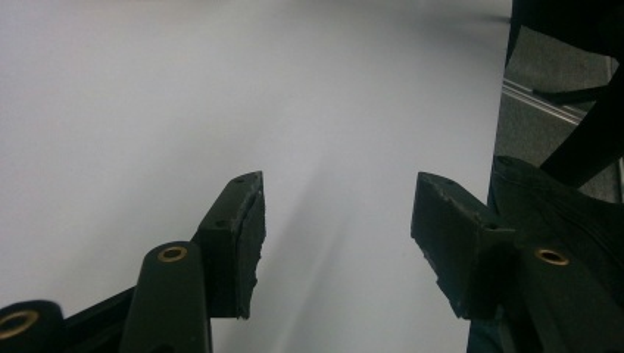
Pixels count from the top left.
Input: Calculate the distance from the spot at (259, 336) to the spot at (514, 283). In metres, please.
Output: About 0.125 m
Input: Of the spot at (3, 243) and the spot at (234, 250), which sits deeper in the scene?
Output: The spot at (3, 243)
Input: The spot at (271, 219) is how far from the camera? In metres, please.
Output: About 0.185 m
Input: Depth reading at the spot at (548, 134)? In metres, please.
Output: About 1.132 m
